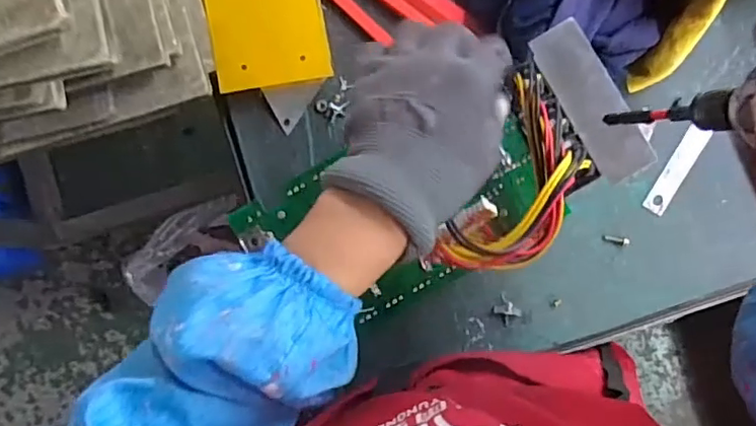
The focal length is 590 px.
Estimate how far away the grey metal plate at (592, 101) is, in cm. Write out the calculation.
Edges: (549, 29), (635, 174)
True size: about 12.5 cm
Size in the image = sqrt((635 - 549)^2 + (174 - 29)^2) = 169 px
Depth = focal length * true size / size in the image = 590 * 12.5 / 169 = 43.6 cm
